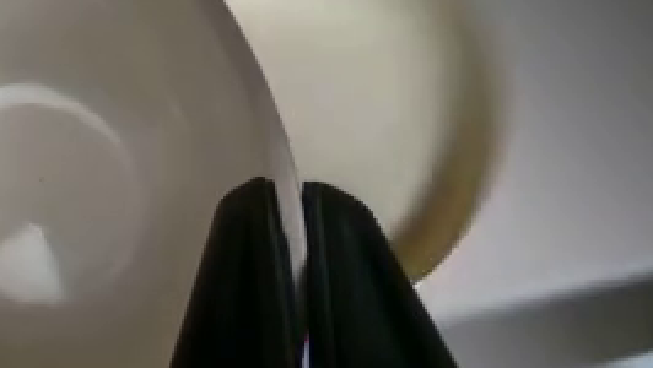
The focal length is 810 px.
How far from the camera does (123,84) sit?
6.16 inches

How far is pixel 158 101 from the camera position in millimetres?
154

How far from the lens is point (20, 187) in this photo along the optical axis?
166mm

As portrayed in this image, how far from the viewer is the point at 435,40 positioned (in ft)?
0.846

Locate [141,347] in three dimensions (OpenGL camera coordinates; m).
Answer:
(-0.038, -0.033, -0.158)

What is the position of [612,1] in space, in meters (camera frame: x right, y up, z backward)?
(0.083, 0.053, -0.251)

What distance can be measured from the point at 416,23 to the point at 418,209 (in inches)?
2.41

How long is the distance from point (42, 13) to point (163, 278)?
57 millimetres

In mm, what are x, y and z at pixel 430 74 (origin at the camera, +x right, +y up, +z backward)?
(31, 33, -254)

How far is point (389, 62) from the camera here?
0.847 ft

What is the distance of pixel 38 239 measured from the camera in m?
0.166

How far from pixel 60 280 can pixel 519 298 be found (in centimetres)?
12.6

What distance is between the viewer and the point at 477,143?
24.4 cm

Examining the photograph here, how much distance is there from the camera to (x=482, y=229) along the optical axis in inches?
9.26

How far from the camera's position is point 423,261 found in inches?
9.30

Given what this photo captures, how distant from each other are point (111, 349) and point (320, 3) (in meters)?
0.149

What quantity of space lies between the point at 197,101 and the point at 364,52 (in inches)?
4.81
